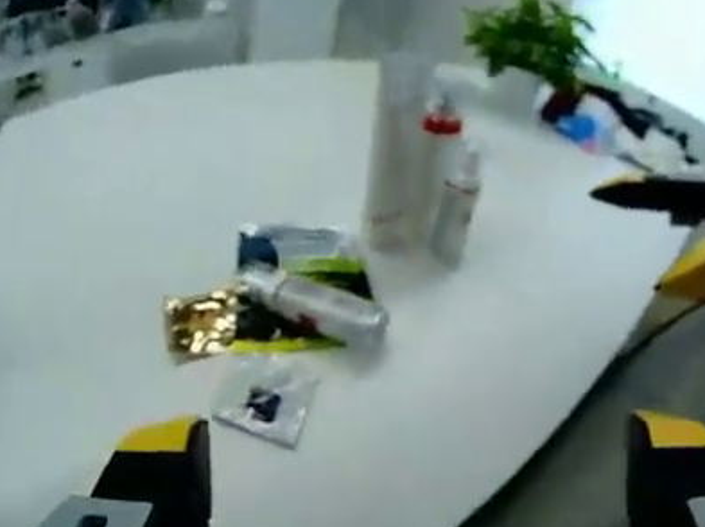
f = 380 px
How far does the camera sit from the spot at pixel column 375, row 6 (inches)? 110 inches
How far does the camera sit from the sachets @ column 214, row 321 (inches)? 11 inches
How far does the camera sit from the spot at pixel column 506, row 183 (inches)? 21 inches
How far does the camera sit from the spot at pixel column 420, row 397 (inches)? 10 inches
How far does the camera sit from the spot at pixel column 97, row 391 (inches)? 9 inches
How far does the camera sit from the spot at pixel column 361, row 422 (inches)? 9 inches
